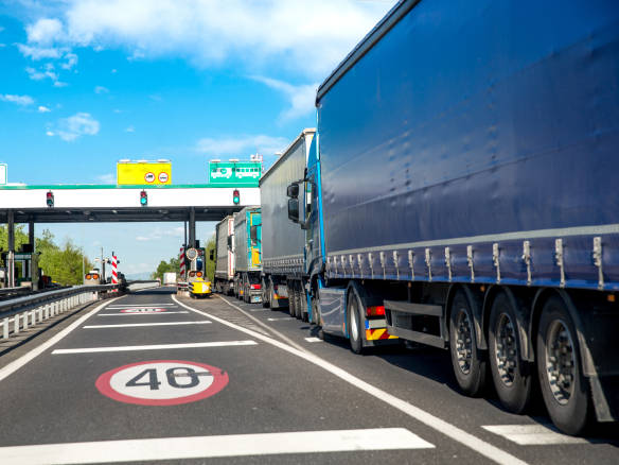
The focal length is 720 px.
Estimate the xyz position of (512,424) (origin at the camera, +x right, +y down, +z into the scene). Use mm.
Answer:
(1591, 1500, 5657)

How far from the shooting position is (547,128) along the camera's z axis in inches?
195

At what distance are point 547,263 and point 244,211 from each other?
70.7ft

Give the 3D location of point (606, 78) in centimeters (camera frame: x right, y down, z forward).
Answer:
(178, -92, 432)

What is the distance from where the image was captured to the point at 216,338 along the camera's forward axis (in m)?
12.9

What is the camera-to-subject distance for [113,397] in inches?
281

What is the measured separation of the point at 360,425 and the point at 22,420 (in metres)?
2.86

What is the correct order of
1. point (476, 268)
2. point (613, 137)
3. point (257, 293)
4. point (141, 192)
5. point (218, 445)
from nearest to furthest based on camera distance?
point (613, 137)
point (218, 445)
point (476, 268)
point (257, 293)
point (141, 192)

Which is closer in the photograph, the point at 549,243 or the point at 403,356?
the point at 549,243

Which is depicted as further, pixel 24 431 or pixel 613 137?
pixel 24 431

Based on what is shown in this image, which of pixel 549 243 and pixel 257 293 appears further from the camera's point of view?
pixel 257 293

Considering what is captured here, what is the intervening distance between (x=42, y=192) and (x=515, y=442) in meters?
43.3

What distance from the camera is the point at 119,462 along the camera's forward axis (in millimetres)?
4707

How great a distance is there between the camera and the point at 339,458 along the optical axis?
475 cm

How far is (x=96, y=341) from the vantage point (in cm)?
1287

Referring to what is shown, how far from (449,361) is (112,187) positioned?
127 ft

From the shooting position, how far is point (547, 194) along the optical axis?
496cm

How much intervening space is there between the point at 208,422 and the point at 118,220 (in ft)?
173

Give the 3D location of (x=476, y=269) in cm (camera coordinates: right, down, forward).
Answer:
(142, 31, 614)

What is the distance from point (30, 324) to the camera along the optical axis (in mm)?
17496

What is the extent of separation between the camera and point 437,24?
6.82m

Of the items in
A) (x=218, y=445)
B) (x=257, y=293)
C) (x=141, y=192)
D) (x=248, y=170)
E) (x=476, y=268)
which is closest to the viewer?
(x=218, y=445)

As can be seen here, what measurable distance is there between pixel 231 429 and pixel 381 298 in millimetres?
4526
